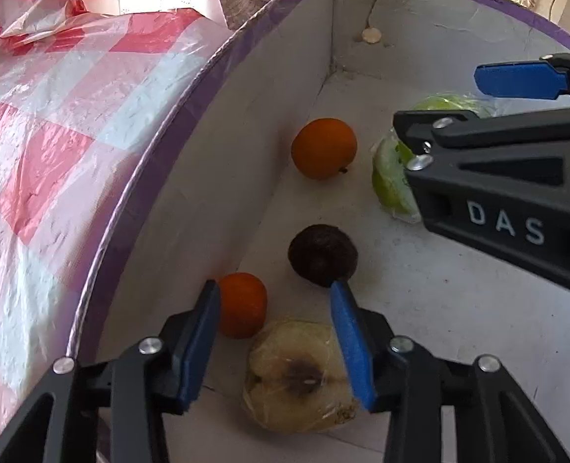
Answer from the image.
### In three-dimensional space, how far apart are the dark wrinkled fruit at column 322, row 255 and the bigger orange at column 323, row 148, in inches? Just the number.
2.6

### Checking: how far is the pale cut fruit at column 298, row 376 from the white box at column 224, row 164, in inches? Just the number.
4.3

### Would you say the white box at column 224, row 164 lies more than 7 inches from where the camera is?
No

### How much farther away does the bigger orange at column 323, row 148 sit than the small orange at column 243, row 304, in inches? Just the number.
1.2

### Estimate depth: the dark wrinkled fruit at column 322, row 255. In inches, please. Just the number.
6.8

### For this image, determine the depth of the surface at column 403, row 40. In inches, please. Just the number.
8.1

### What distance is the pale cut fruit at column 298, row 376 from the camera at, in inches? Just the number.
5.4

